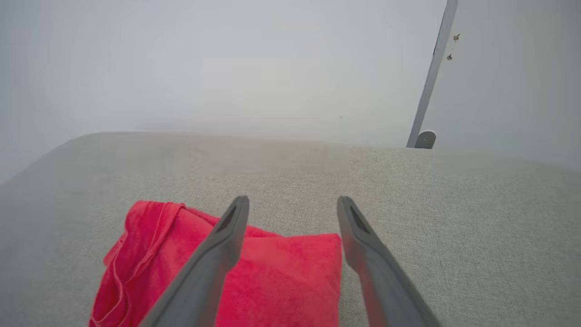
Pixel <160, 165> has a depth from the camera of 38 cm.
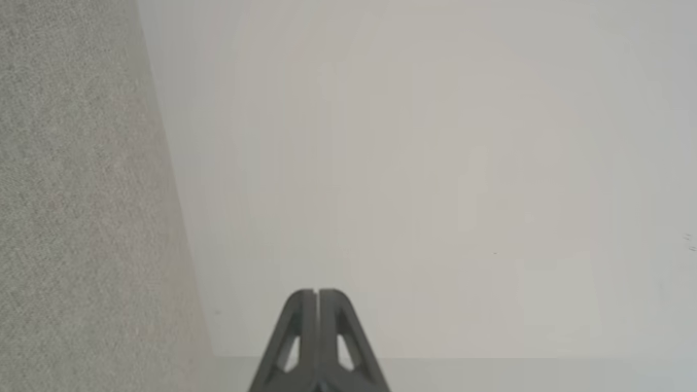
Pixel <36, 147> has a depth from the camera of 21 cm.
